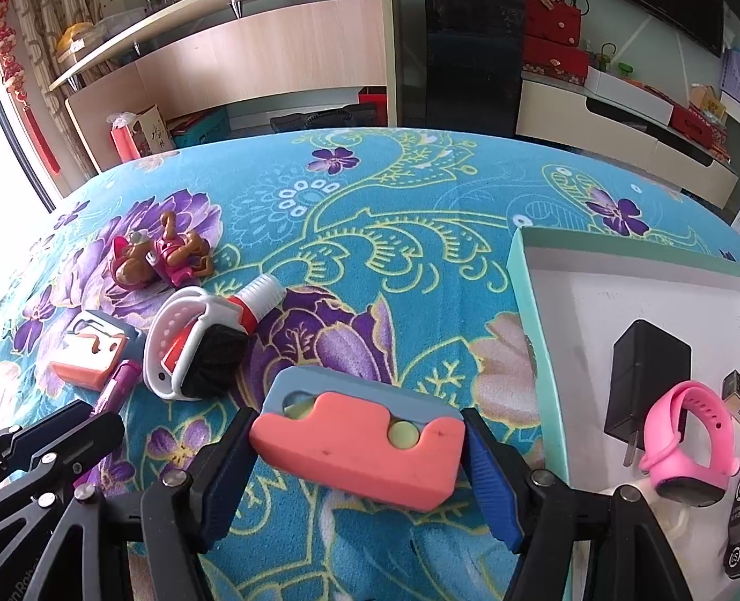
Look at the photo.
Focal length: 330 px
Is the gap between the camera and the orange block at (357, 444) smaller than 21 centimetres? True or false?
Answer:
True.
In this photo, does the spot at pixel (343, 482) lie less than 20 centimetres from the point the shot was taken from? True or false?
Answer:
True.
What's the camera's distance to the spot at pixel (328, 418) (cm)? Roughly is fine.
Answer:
10
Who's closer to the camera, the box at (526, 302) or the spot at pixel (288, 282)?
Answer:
box at (526, 302)
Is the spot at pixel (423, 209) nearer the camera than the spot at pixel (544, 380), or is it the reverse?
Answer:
spot at pixel (544, 380)
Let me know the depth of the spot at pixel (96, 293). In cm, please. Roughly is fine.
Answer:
19
